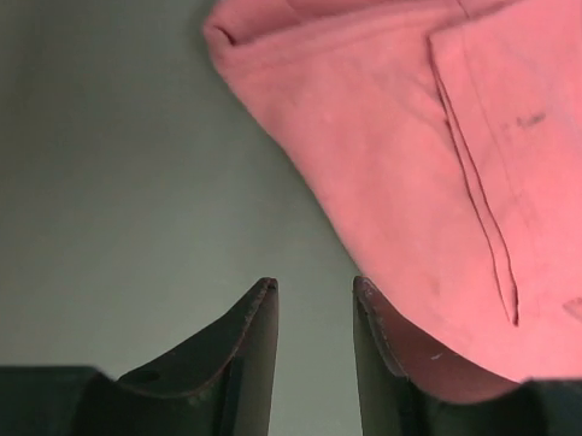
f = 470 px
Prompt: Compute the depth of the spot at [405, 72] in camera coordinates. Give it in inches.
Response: 8.5

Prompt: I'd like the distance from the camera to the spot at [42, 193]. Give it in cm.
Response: 17.5

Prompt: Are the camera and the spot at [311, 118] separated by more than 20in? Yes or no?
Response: No.

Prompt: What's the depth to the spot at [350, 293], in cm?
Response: 24.1

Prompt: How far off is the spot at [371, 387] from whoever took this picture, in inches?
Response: 3.5

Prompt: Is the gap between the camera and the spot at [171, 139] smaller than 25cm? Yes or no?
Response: Yes.

